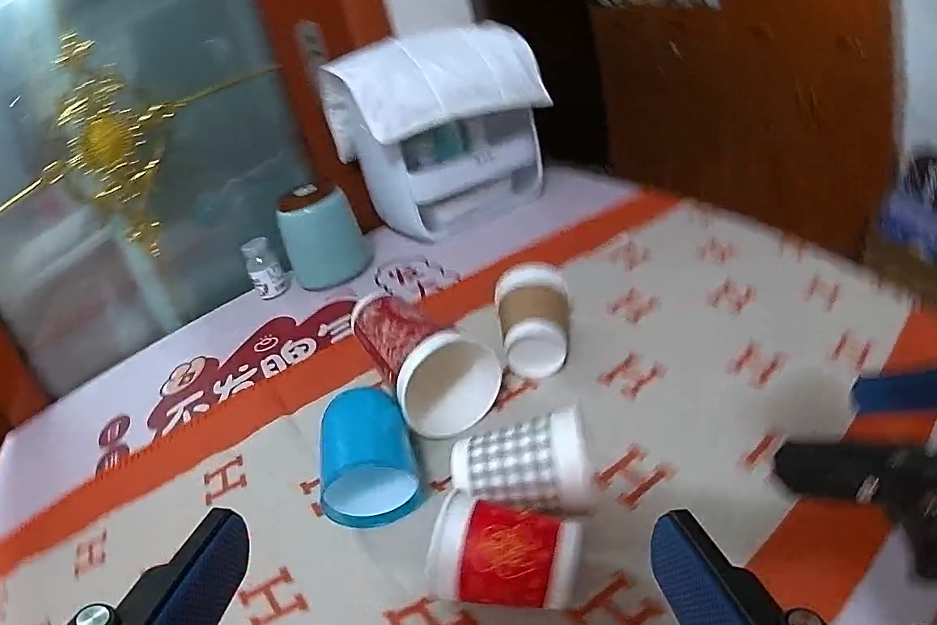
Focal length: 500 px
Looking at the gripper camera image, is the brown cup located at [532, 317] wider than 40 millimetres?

Yes

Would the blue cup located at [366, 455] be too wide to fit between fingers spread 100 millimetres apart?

No

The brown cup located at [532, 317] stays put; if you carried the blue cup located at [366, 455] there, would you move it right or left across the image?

right

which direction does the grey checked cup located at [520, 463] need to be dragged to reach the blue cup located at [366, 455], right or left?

left

